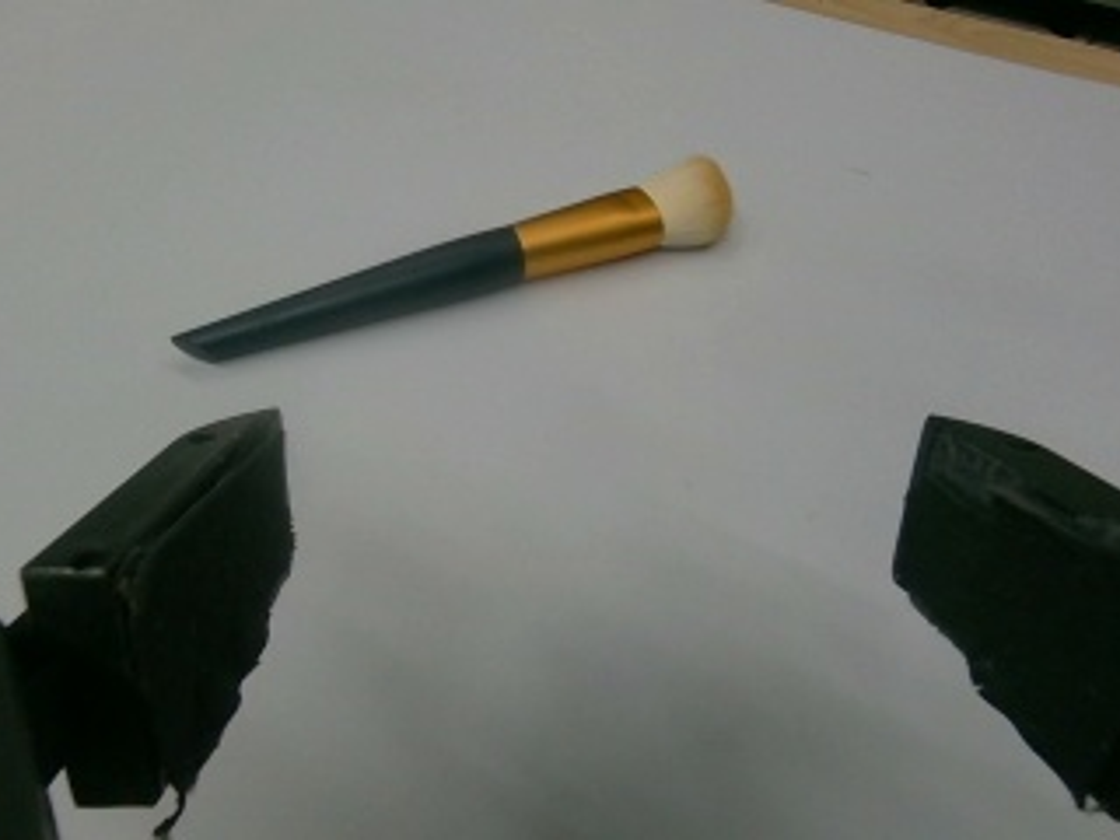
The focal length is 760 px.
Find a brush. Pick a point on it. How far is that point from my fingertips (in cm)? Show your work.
Where the fingertips would meet: pixel (576, 478), depth ≈ 11.2 cm
Brush: pixel (670, 211), depth ≈ 23.2 cm
Forward = object depth - fingertip depth = 23.2 - 11.2 = 12.0 cm
Right of the fingertips ≈ 3.8 cm
Down from the fingertips ≈ -7.3 cm
Straight-line distance = sqrt(forward^2 + right^2 + down^2) = sqrt(12.0^2 + 3.8^2 + (-7.3)^2) = 14.6 cm
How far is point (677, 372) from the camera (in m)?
0.209
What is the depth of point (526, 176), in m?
0.265
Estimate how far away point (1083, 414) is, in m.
0.204
